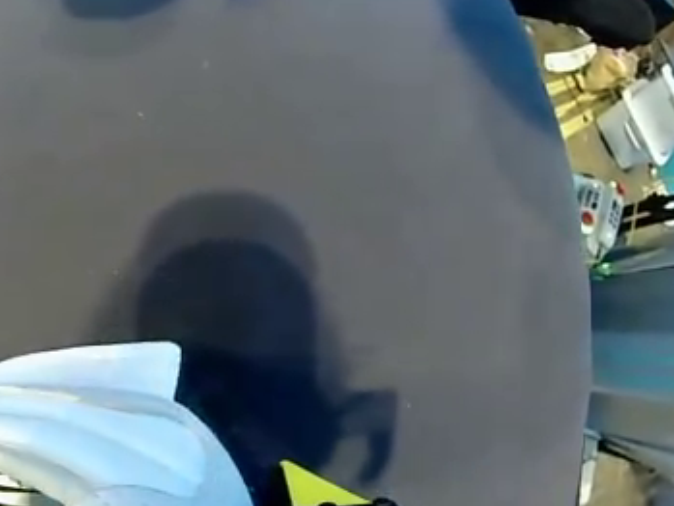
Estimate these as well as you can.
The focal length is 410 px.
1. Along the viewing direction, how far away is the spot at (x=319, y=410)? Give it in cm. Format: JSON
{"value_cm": 15.4}
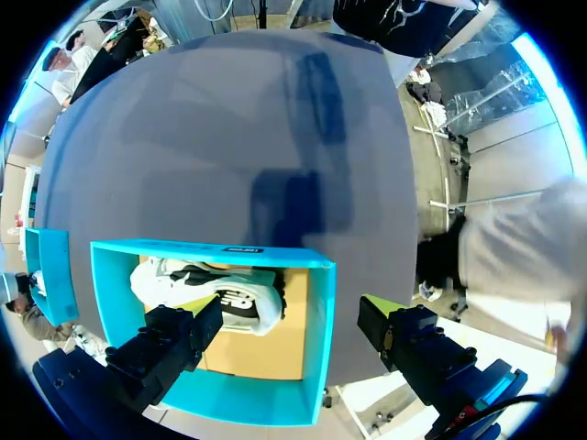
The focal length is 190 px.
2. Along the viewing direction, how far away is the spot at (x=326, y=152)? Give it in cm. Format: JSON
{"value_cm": 35.1}
